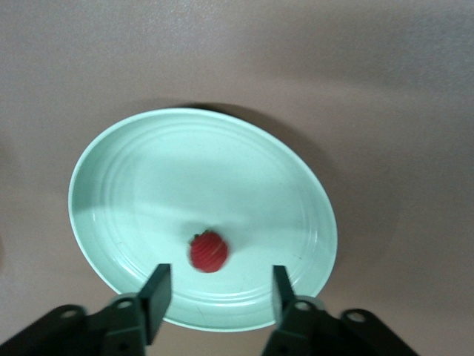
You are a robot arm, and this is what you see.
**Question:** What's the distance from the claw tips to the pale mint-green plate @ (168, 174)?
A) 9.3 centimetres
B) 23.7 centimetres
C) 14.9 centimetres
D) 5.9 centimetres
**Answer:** A

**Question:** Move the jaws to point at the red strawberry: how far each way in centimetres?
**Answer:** Left 1.3 centimetres / up 0.4 centimetres

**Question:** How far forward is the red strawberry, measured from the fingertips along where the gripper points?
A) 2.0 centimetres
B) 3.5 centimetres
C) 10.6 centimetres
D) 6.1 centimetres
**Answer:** D

